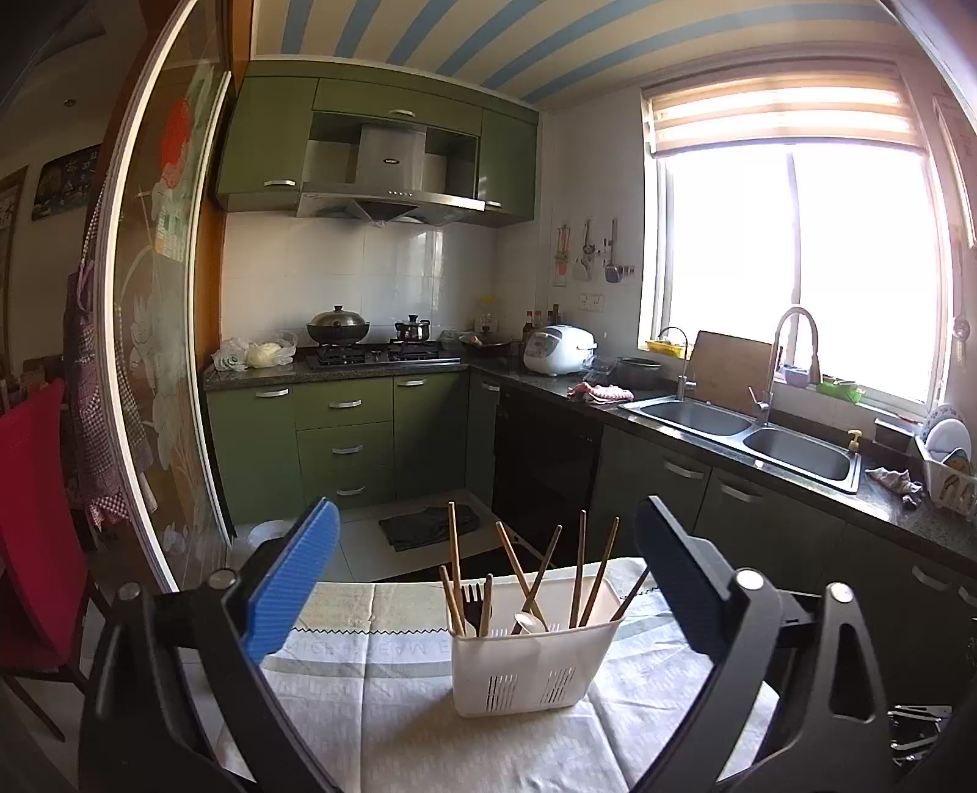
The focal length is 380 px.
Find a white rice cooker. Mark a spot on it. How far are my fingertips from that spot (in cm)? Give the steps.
Where the fingertips would meet: at (484, 497), depth ≈ 13.1 cm
White rice cooker: at (558, 348), depth ≈ 156.6 cm
Ahead = object depth - fingertip depth = 156.6 - 13.1 = 143.5 cm
Right of the fingertips ≈ 31.0 cm
Down from the fingertips ≈ -25.3 cm
Straight-line distance = √(ahead² + right² + down²) = √(143.5² + 31.0² + (-25.3)²) = 149.0 cm
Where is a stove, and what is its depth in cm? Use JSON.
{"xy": [378, 354], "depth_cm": 184.2}
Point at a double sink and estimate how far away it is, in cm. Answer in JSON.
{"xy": [751, 429], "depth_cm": 97.7}
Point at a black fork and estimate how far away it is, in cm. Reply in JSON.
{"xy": [472, 600], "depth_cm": 29.1}
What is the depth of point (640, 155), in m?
1.427
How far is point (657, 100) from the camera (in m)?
1.301
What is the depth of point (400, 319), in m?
2.173
